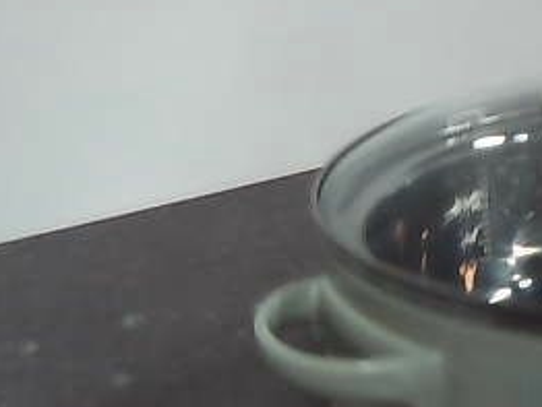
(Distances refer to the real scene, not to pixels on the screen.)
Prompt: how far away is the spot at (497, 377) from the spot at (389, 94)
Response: Estimated: 57.9 centimeters.

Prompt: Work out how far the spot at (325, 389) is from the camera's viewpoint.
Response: The camera is 26.9 centimeters from the spot at (325, 389).

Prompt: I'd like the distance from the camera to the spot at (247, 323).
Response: Depth: 56.2 centimeters.

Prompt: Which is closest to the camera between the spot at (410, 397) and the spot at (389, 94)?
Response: The spot at (410, 397) is nearer.

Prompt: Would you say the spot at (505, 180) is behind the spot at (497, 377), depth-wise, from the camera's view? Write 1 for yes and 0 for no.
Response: 1

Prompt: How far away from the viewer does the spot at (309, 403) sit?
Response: 47.0 centimeters, roughly.

